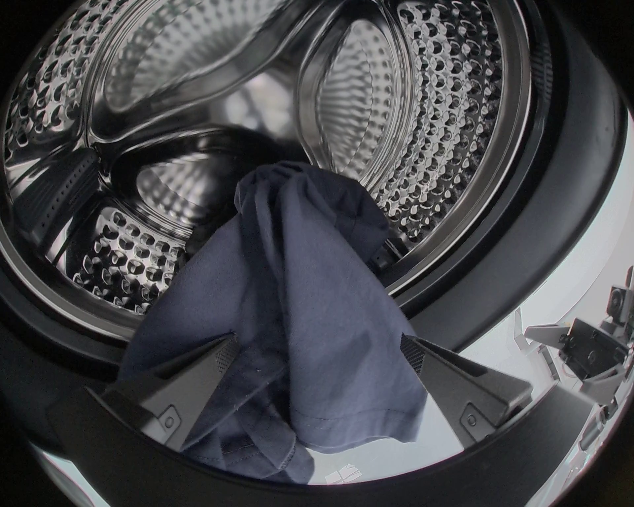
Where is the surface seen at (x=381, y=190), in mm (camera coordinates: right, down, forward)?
(122, -120, 303)

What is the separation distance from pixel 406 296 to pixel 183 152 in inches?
12.26

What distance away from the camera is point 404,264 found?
0.165 m

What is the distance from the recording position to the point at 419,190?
0.238 meters

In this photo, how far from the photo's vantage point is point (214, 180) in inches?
8.54

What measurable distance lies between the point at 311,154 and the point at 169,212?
9.81 inches

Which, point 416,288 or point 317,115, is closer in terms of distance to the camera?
point 416,288

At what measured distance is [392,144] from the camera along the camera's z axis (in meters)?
0.262

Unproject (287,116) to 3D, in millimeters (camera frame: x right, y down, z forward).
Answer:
(-37, -173, 180)

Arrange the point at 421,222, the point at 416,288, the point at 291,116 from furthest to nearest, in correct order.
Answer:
1. the point at 421,222
2. the point at 291,116
3. the point at 416,288

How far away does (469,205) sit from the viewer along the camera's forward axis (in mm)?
120

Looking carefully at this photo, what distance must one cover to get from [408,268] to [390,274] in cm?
2.1

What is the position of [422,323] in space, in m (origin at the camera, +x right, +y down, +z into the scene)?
(0.092, 0.061, 0.128)

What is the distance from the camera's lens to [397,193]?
10.83 inches

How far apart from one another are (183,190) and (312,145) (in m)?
0.206

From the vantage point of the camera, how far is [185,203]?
0.756 ft

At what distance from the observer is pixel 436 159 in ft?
0.674

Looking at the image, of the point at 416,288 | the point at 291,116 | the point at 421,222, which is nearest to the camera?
the point at 416,288

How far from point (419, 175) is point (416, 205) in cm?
5.0

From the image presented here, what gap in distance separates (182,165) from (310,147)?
183 millimetres

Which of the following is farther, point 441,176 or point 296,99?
point 441,176

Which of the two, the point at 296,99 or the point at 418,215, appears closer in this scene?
the point at 296,99

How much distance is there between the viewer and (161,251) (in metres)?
0.206
